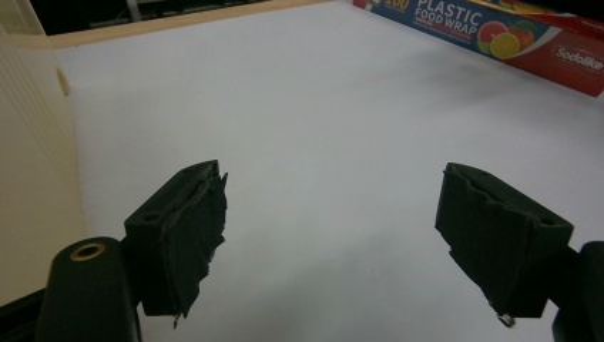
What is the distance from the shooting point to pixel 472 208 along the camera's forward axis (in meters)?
0.082

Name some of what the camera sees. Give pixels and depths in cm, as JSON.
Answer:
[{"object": "box", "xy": [492, 36], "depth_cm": 36.7}]

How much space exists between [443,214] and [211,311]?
129 millimetres

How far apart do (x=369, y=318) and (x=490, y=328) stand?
0.064 meters

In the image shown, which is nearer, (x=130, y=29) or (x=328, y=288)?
(x=328, y=288)

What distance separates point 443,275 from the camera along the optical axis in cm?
18.2

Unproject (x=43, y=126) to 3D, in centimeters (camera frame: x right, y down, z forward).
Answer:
(-14.9, -2.6, 17.7)

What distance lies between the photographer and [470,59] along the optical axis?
1.229ft

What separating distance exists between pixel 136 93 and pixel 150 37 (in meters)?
0.127

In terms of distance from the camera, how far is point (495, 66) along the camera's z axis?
0.363 m

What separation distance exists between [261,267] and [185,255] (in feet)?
0.372

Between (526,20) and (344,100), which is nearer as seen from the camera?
(344,100)

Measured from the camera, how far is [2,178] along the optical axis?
0.379ft

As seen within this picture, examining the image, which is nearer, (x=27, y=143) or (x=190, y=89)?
(x=27, y=143)

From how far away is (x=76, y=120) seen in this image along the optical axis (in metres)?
0.268

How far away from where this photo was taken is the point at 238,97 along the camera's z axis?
0.301 metres

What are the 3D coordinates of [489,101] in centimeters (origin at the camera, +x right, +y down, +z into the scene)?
(18.9, -7.0, 31.1)

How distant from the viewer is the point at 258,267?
0.595 ft
